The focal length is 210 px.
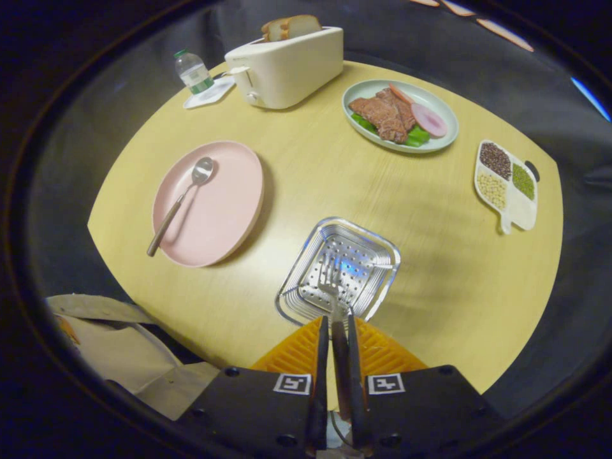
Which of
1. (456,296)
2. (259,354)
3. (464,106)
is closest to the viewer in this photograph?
(456,296)

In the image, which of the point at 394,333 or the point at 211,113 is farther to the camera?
the point at 211,113

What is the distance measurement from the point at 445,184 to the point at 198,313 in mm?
458

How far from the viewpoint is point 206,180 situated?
311mm

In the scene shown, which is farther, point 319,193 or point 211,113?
point 211,113

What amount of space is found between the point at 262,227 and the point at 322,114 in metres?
0.248

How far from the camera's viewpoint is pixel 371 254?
0.254m

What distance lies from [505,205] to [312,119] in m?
0.368

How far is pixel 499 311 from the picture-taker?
0.200m

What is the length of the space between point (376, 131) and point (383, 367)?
0.322 meters

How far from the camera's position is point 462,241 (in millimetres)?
238

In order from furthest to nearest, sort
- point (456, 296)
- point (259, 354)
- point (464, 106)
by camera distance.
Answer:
point (464, 106) > point (259, 354) > point (456, 296)

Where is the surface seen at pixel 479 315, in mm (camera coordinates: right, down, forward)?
(256, 152, 208)

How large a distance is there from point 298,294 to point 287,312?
36 mm

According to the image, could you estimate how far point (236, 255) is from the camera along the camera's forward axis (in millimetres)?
290

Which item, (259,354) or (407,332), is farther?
(259,354)

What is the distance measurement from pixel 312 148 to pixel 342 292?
246 millimetres

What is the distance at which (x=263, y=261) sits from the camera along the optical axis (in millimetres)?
282

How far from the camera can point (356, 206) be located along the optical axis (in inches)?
10.90

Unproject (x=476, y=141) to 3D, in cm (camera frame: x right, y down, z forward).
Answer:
(31.3, -20.5, 26.4)

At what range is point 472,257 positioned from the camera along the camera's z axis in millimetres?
230

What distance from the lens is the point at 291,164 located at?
305mm

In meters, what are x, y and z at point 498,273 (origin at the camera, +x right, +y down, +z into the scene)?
(0.294, 0.078, 0.214)
